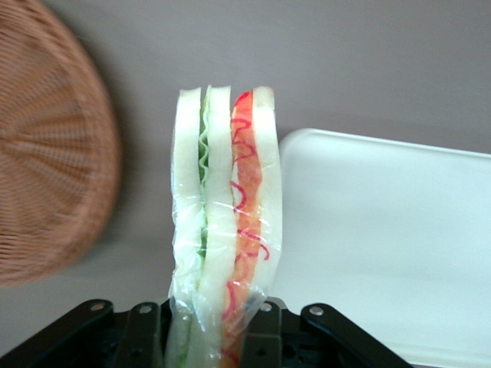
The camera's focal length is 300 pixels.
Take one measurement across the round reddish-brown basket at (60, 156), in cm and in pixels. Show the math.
Actual span ≈ 22.0 cm
Opposite edges: (60, 21), (60, 269)
Span in pixels = 269 − 21 = 248 px
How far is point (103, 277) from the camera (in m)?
0.348
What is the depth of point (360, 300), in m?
0.354
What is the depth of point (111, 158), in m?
0.256
